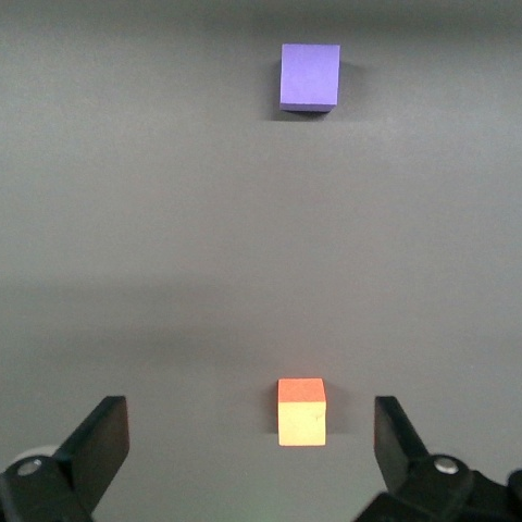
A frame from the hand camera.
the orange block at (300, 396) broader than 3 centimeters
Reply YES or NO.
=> YES
